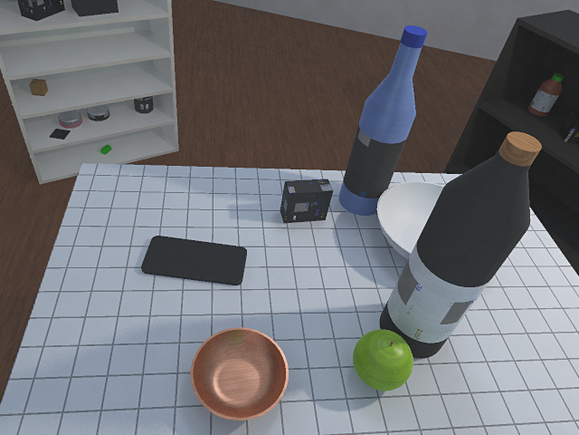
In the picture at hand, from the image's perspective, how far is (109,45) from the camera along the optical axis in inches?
65.27

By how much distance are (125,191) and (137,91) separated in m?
1.14

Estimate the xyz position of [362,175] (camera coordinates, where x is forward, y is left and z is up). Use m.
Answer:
(0.714, -0.115, 0.067)

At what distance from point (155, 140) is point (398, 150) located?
1555 millimetres

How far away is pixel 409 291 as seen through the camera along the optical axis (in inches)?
20.89

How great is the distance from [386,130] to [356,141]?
6.0 centimetres

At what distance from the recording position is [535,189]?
1.65 metres

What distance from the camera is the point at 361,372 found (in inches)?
20.66

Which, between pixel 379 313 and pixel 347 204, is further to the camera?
pixel 347 204

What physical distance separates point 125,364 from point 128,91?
4.713 ft

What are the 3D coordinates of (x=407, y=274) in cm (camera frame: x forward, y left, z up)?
(53.2, -13.8, -6.7)

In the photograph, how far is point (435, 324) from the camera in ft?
1.75

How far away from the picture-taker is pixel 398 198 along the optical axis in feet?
2.51

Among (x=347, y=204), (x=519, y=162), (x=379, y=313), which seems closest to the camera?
(x=519, y=162)

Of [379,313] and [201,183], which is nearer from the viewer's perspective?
[379,313]

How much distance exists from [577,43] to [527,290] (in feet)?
2.89

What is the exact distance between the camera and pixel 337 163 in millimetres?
2087

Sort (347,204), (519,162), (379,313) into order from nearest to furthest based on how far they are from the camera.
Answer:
1. (519,162)
2. (379,313)
3. (347,204)

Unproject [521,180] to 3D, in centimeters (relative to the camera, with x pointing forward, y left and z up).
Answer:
(41.3, -21.0, 3.3)

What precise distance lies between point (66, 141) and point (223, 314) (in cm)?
140.0

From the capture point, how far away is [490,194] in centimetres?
41.9

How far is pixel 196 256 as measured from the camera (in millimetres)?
649
